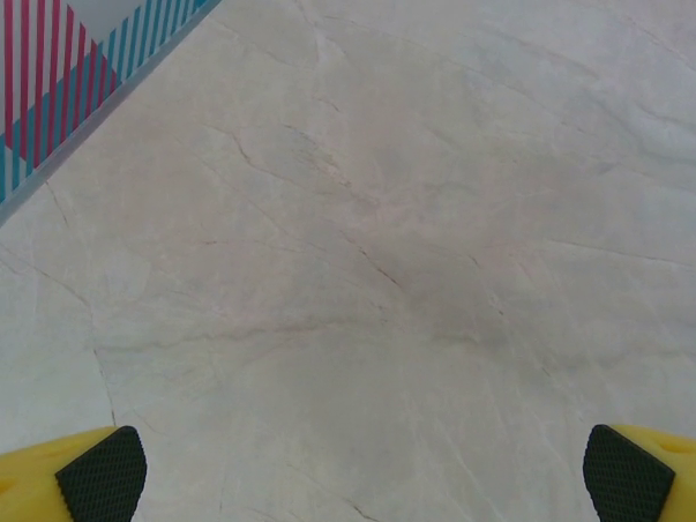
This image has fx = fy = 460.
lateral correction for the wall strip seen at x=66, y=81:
left
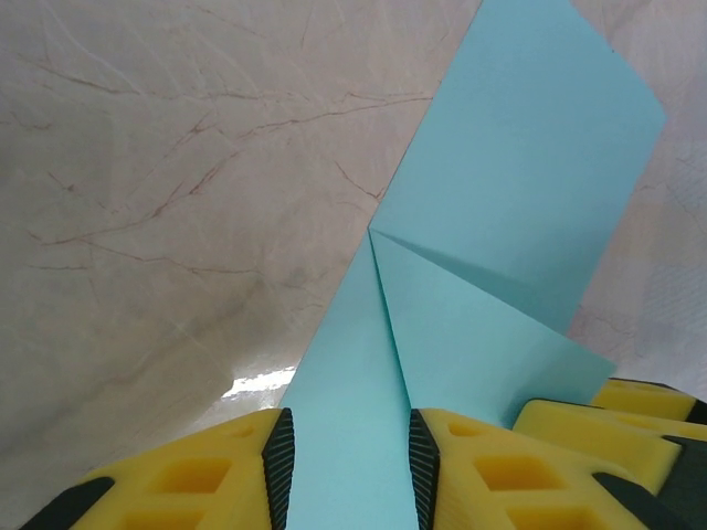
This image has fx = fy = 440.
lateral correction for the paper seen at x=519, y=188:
right
